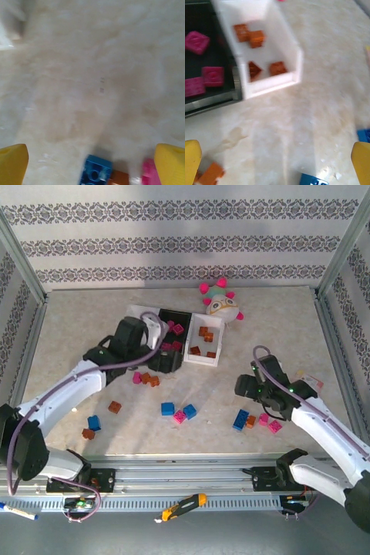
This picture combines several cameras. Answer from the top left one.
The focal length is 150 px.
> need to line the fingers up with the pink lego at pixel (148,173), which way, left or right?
Right.
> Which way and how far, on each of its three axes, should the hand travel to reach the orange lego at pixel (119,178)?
Right: 3.4 cm / down: 9.4 cm / forward: 4.8 cm.
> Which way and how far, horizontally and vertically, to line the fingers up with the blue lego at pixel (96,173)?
Right: 0.7 cm / down: 9.1 cm.
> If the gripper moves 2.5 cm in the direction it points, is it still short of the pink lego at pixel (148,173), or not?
Yes.
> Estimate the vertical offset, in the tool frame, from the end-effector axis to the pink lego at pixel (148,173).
Down: 8.2 cm.
